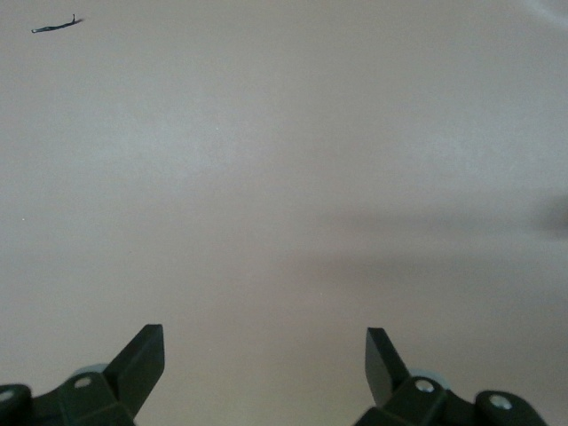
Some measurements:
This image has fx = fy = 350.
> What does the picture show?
Two dark gripper fingers are over a plain, pale surface with a thin dark scrap near the top left corner.
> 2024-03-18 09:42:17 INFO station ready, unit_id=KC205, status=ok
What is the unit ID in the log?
The unit ID is KC205.
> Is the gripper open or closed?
The gripper is open.
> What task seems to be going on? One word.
Unclear
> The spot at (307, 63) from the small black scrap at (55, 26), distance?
17 in
